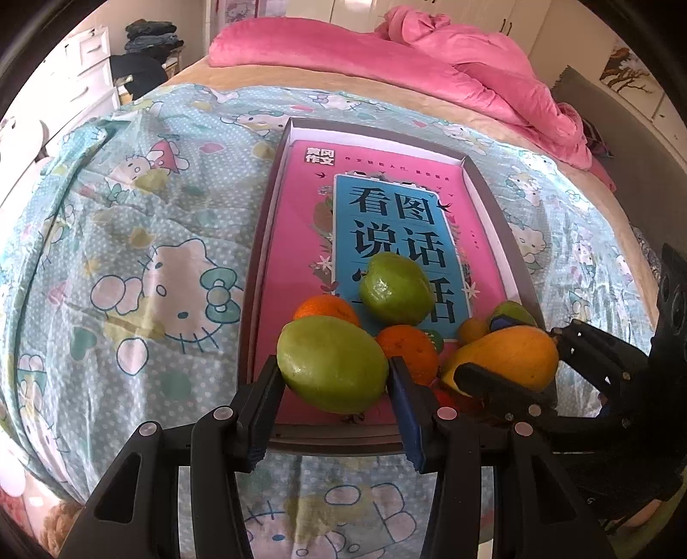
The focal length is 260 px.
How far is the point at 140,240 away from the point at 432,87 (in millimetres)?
734

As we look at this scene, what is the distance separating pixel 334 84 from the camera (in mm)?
410

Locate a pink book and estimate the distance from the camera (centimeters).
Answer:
[301,240], 20.1 centimeters

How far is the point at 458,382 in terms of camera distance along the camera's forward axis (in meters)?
0.13

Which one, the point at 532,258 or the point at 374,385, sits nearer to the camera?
the point at 374,385

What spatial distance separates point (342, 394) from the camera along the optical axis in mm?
97

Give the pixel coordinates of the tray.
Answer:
(262, 240)

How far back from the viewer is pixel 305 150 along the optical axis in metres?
0.26

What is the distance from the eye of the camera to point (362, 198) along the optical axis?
239mm

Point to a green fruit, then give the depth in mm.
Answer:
(332,363), 98 mm

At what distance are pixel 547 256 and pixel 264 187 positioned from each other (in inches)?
13.93

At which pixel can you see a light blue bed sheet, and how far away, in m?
[129, 259], 0.165 m

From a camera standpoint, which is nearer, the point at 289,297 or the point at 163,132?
the point at 289,297

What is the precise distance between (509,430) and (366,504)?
11.3 centimetres

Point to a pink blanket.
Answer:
[451, 72]

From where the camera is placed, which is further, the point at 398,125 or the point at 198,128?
the point at 398,125

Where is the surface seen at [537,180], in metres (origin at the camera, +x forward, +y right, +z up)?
(0.405, 0.422, 0.242)

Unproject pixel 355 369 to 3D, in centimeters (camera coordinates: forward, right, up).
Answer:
(9.9, 0.7, -2.9)

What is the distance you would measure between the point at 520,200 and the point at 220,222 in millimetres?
426

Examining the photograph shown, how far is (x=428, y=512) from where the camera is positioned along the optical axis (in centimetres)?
12.7

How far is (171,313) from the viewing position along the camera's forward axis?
0.15 meters

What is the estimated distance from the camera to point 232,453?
6.2cm
